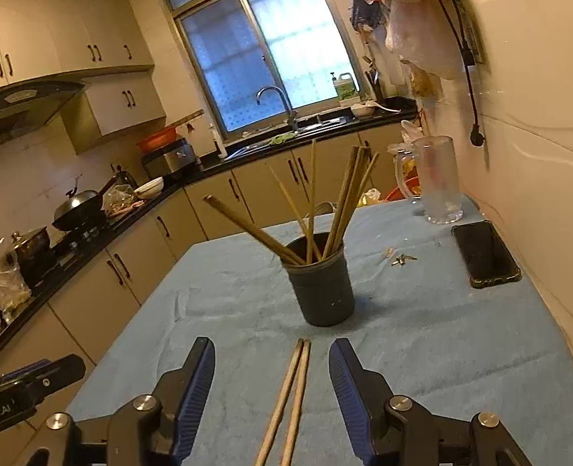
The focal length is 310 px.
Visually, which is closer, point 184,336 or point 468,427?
point 468,427

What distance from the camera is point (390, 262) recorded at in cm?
46.1

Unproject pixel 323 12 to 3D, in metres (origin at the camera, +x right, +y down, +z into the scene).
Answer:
(0.274, -1.546, 1.723)

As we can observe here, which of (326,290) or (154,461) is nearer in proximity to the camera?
(154,461)

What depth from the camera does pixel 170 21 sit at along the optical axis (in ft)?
5.923

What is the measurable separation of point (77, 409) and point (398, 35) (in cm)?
101.2

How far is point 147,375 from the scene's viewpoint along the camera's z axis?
38.3 cm

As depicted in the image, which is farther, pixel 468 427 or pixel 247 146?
pixel 247 146

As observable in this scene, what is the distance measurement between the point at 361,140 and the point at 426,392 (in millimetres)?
1395

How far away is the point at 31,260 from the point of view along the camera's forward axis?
3.060 feet

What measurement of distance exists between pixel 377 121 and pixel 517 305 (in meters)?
1.308

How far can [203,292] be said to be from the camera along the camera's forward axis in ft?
1.831

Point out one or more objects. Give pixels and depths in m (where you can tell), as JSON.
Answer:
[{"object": "glass mug", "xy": [436, 183]}, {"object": "dark cup", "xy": [322, 289], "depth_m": 0.355}, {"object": "black phone", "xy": [485, 257], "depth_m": 0.373}]

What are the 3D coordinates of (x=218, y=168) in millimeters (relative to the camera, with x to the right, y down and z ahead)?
(-385, -373, 1696)

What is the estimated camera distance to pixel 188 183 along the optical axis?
1.770 m

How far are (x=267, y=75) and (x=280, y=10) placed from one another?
0.533m

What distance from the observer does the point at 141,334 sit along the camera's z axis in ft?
1.595

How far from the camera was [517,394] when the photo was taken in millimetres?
195
